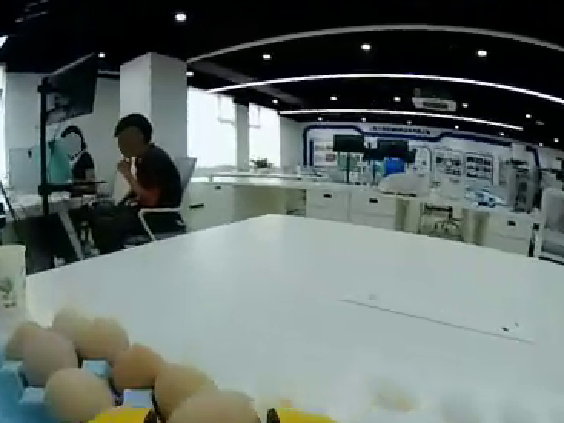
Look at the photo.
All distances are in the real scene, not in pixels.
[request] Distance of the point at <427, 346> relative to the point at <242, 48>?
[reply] 4.68 m
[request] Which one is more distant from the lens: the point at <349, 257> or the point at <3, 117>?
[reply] The point at <3, 117>
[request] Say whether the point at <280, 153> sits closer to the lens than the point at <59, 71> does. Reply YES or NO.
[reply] NO
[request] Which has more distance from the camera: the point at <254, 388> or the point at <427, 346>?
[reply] The point at <427, 346>
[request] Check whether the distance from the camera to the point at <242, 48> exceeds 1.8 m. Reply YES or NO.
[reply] YES
